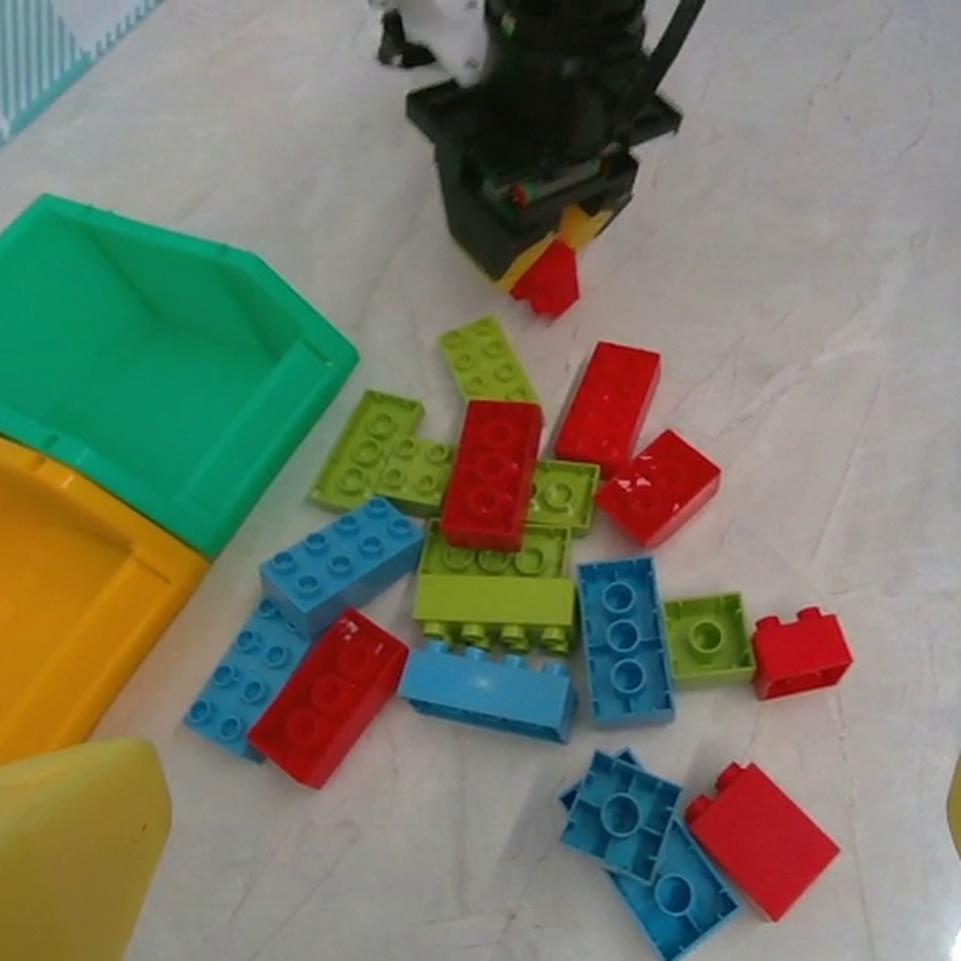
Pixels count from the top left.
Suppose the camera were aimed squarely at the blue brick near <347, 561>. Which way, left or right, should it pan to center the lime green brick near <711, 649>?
right
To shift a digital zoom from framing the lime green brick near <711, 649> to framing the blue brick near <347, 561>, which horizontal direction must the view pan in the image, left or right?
left
